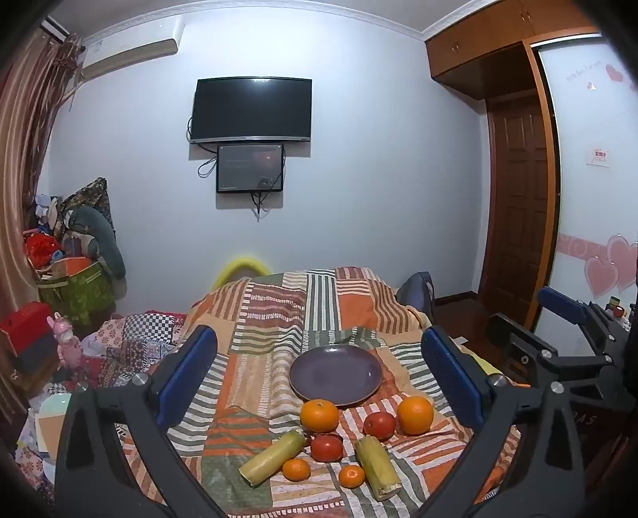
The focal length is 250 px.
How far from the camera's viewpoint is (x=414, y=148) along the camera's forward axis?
163.6 cm

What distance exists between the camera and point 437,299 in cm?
205.6

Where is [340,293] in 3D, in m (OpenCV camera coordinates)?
(0.072, 0.121, 0.830)

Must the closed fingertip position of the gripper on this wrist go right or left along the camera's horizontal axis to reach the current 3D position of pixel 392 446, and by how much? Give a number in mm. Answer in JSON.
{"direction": "right", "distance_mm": 111}

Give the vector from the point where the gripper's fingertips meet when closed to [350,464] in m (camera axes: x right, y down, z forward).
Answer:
(0.044, 0.255, 0.120)

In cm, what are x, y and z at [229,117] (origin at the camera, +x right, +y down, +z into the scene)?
(-52.8, -82.2, 120.0)

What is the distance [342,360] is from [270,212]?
3.748ft

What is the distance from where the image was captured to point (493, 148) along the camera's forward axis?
1.713 m

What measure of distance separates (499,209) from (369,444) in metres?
2.309

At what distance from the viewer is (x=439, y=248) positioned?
1.913 m

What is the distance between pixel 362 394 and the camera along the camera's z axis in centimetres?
40.3

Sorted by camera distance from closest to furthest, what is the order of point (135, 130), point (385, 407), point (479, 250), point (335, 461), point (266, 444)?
1. point (335, 461)
2. point (266, 444)
3. point (385, 407)
4. point (135, 130)
5. point (479, 250)

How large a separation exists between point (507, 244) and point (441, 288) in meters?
0.766

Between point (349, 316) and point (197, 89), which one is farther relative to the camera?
point (197, 89)

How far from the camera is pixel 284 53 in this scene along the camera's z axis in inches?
48.26

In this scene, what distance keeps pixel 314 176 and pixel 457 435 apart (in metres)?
1.485

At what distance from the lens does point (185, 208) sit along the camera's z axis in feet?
4.329

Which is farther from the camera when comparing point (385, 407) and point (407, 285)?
point (407, 285)

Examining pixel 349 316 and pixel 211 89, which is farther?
pixel 211 89

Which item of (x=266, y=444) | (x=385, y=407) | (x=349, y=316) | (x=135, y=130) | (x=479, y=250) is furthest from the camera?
(x=479, y=250)

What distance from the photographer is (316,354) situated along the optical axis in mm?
534

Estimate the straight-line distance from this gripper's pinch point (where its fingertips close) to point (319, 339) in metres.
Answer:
0.529

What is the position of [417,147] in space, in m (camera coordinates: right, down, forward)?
(0.748, -0.845, 1.640)

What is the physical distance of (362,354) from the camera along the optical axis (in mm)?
525

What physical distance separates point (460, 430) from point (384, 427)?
0.147 m

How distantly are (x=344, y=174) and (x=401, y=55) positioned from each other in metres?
1.231

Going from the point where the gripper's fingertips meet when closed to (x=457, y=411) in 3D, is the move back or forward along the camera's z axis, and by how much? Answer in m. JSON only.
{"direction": "back", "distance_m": 0.059}
